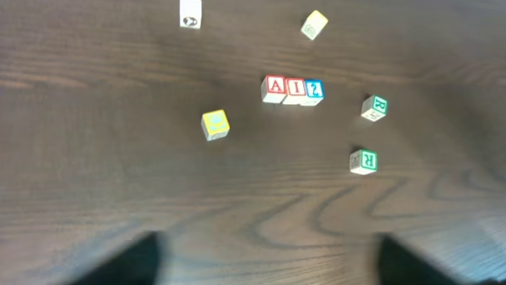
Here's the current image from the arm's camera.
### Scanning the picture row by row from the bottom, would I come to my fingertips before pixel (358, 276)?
No.

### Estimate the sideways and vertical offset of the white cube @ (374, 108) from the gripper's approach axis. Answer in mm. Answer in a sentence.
The gripper should go 179 millimeters right and 63 millimeters down.

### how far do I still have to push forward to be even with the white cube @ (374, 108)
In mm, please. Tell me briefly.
361 millimeters more.

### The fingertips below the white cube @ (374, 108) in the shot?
Yes.

